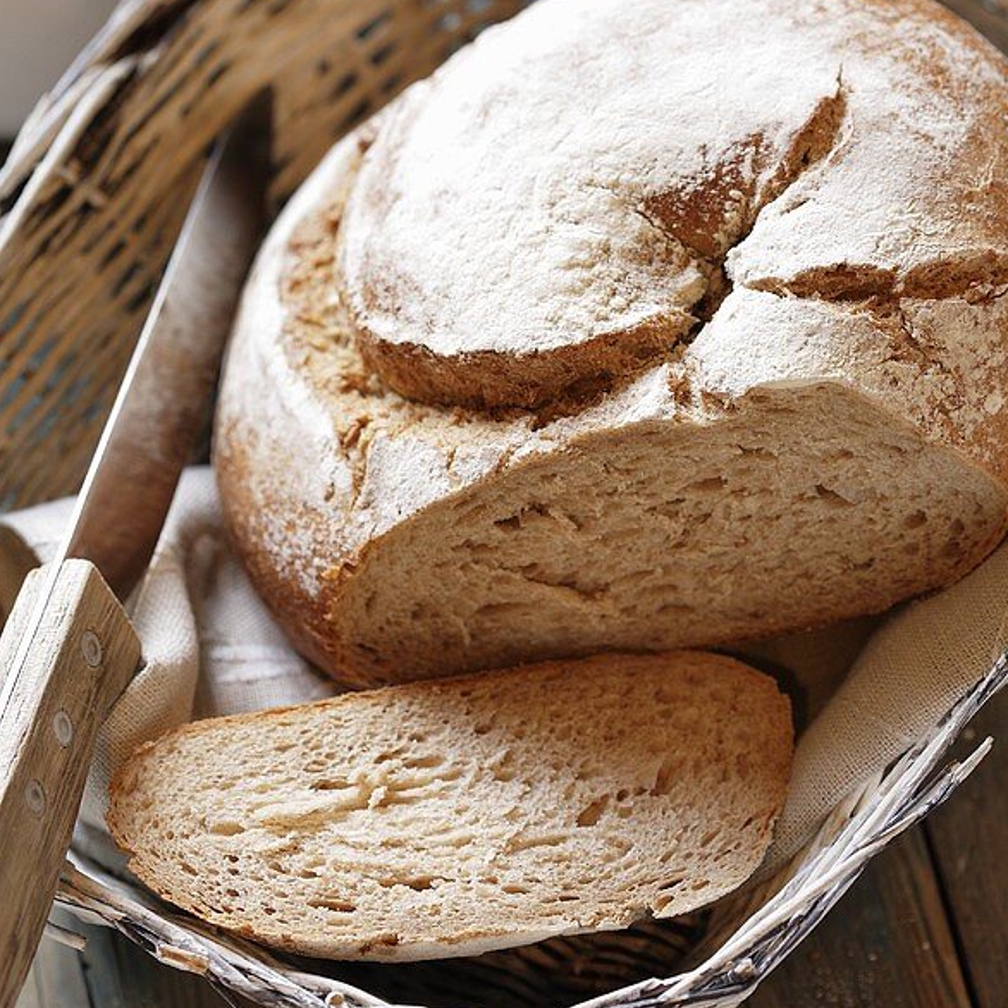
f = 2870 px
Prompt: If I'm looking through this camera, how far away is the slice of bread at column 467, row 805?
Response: 647 mm

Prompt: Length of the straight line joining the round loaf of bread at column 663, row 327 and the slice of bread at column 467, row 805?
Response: 117 mm

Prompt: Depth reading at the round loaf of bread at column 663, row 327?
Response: 635 mm

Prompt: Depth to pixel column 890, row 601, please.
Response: 667 mm

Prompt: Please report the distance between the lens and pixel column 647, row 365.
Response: 635 mm

